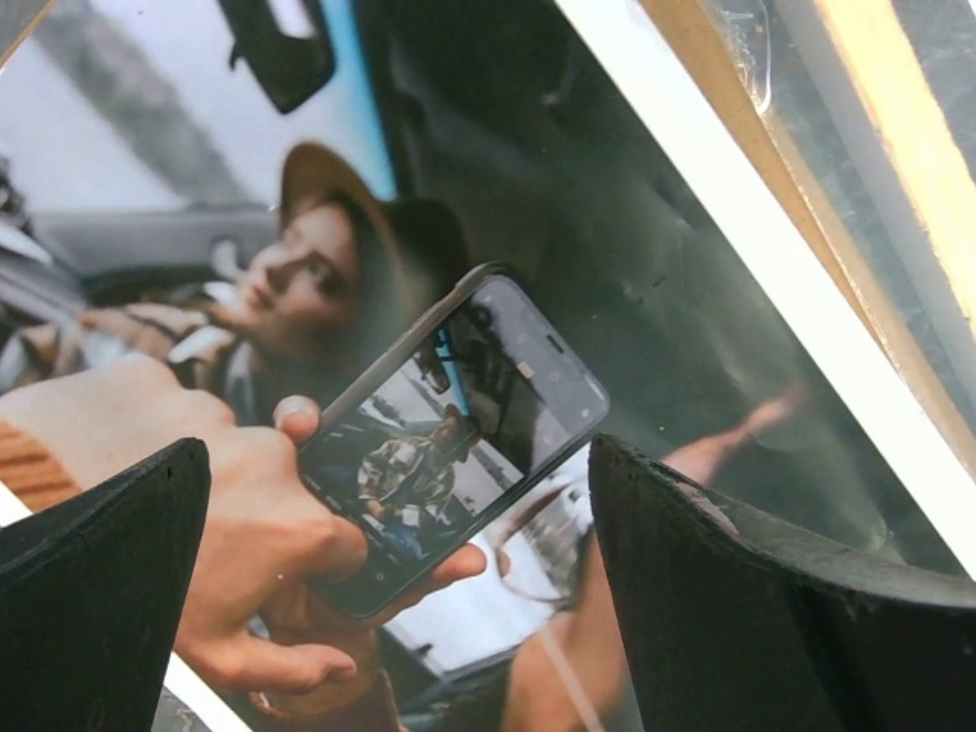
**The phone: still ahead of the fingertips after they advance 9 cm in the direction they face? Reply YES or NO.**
NO

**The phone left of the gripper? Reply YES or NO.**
NO

